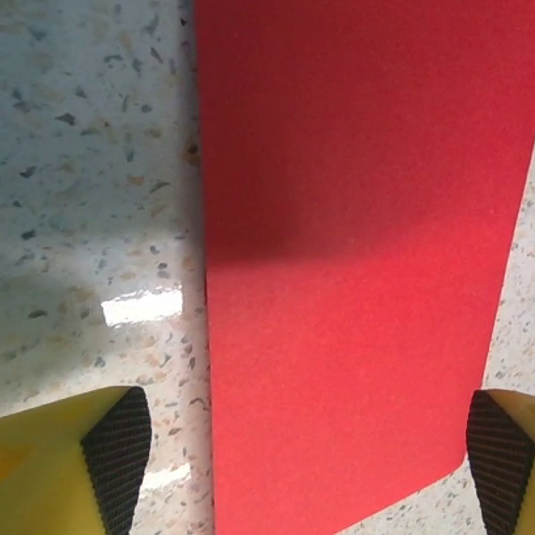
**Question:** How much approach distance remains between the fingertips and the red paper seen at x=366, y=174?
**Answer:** 47 mm

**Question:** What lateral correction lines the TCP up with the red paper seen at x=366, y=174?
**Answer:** Right: 14 mm

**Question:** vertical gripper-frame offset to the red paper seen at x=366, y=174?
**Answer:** Up: 28 mm

